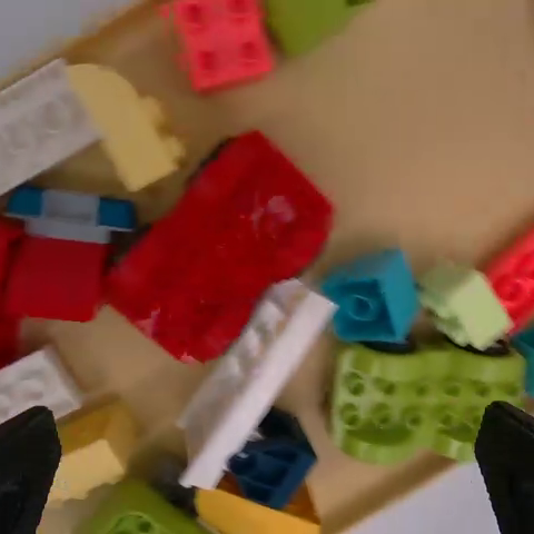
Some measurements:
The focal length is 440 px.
For the next grasp on the pale yellow curved block at <131, 125>, shift left or shift right?
Answer: left
The pale yellow curved block at <131, 125> — depth in m?
Answer: ~0.163 m
How far from the camera would you say the white long block at <255, 385> is in m?
Answer: ~0.186 m
